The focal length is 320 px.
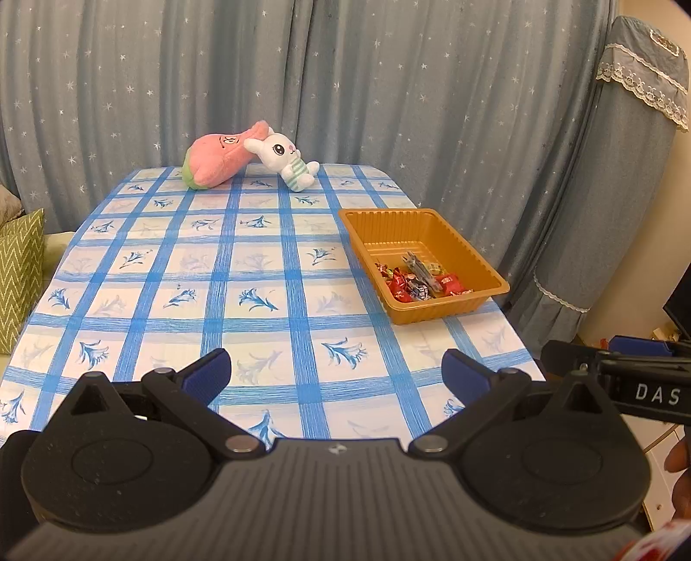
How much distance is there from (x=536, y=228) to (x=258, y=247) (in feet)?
4.33

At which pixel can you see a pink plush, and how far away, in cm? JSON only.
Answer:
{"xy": [217, 156], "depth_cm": 68.5}

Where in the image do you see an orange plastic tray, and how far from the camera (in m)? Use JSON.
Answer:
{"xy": [470, 247], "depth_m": 0.535}

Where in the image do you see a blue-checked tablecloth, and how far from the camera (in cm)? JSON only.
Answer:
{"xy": [258, 275], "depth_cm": 51.2}

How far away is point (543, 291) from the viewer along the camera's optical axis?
1237mm

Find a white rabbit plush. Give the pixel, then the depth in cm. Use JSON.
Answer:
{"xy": [286, 156], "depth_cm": 70.8}

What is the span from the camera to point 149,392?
3.02 inches

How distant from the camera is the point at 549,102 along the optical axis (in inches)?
35.65

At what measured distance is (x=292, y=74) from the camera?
0.80 m

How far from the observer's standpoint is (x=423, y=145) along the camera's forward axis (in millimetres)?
1020

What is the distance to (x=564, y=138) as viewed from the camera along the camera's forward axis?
3.436 ft

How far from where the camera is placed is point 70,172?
0.78 metres

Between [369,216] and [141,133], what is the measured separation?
775 millimetres

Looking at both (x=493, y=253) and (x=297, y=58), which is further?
(x=493, y=253)

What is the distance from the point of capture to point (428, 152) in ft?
3.40

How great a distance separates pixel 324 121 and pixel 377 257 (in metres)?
0.55

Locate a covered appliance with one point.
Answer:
[626,182]

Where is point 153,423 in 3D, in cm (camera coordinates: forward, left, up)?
(6.0, 4.2, -3.5)

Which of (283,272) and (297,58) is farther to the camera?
(297,58)

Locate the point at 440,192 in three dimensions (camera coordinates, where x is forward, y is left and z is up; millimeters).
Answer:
(1228, -415, 325)

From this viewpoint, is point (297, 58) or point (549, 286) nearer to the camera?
point (297, 58)

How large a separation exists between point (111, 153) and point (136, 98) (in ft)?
0.68
